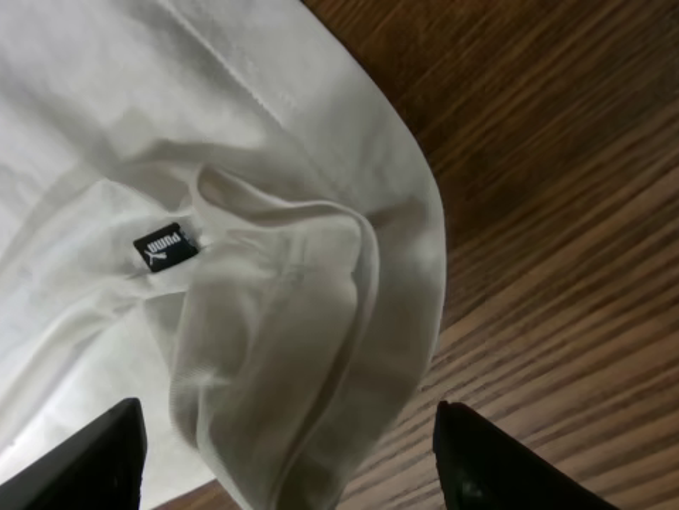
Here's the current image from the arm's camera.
Q1. Which one is deeper in the image, the point at <95, 213> or the point at <6, 312>?
A1. The point at <6, 312>.

Q2. From the point at <334, 116>, how far is the point at <6, 312>?
A2. Around 16.3cm.

Q3. Please determine whether the point at <77, 315> is closer to the camera than the point at <334, 116>. (Y/N)
A3. N.

Q4. Please report the distance between the lens and the point at <388, 157>.
A4. Around 12.2cm.

Q5. the depth at the point at <79, 278>?
A5. Around 16.3cm.

Q6. The point at <77, 315> and the point at <388, 157>: distance?
A6. Around 13.1cm.

